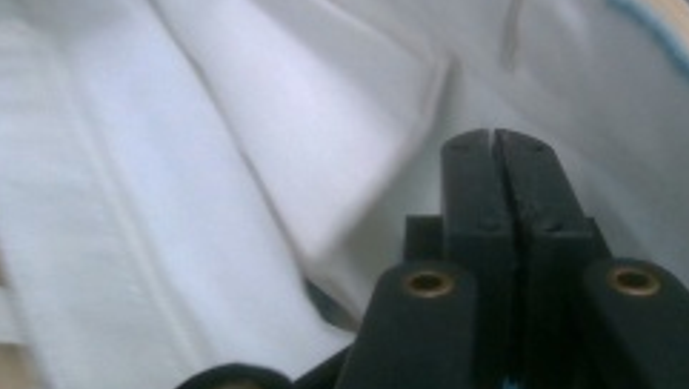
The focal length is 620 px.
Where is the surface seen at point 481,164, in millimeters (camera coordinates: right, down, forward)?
(22, -5, 96)

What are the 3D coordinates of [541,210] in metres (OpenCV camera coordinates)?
(0.026, 0.002, 0.079)

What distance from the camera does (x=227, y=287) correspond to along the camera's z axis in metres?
0.310

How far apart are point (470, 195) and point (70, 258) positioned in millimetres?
292

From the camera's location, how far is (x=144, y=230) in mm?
328

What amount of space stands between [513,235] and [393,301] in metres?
0.019

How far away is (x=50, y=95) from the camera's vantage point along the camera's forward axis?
35.7 cm

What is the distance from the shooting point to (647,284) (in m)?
0.067

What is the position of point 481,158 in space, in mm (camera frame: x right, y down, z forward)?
(22, -6, 99)

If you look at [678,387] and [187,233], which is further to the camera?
[187,233]

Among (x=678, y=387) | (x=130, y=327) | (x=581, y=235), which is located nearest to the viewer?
(x=678, y=387)

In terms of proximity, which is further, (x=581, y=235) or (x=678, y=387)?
(x=581, y=235)

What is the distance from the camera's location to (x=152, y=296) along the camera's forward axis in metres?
0.318

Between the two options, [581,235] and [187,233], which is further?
[187,233]

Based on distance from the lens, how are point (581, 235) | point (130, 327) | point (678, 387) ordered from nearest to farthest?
point (678, 387) → point (581, 235) → point (130, 327)

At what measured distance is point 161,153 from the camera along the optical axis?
33.3 centimetres

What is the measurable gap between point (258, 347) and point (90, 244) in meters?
0.104

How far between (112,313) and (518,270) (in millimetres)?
281

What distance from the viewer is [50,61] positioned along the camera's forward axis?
0.359m

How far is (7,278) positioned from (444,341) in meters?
0.332

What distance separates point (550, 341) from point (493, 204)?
0.062 ft

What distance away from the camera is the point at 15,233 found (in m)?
0.341

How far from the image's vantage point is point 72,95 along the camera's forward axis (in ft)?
1.158
